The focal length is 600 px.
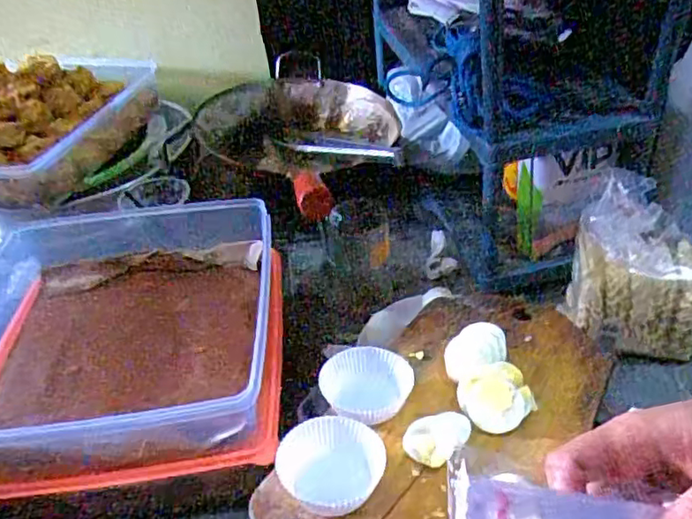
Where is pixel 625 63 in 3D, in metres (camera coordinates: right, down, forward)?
(0.298, -0.210, 0.617)

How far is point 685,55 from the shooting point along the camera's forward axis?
2.021 feet

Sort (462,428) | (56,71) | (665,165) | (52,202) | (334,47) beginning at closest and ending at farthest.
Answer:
(462,428) → (665,165) → (52,202) → (56,71) → (334,47)

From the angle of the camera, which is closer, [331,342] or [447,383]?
[447,383]

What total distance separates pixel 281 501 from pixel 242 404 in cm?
10.6

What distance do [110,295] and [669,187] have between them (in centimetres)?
64.7

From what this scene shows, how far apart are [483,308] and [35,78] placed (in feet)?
2.328

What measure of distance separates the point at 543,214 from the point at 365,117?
385 millimetres

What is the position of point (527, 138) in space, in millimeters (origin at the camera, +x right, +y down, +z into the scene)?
(200, -134, 645)

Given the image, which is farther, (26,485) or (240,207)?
(240,207)

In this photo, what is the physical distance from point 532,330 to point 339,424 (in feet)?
0.691

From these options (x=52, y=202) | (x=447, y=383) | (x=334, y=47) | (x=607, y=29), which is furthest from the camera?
(x=334, y=47)

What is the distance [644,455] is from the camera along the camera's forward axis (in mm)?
270

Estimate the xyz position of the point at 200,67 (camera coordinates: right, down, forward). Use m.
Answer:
(-0.271, -0.359, 1.122)

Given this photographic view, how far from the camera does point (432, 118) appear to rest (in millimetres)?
840

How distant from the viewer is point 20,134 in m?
0.793

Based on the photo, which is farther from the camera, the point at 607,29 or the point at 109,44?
the point at 109,44

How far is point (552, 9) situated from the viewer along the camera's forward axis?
573 millimetres

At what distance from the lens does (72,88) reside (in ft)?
2.941

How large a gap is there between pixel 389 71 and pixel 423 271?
307 millimetres

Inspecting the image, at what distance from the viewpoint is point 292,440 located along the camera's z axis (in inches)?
16.12

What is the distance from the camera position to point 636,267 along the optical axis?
0.589 metres

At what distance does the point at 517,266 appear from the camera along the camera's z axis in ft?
2.437
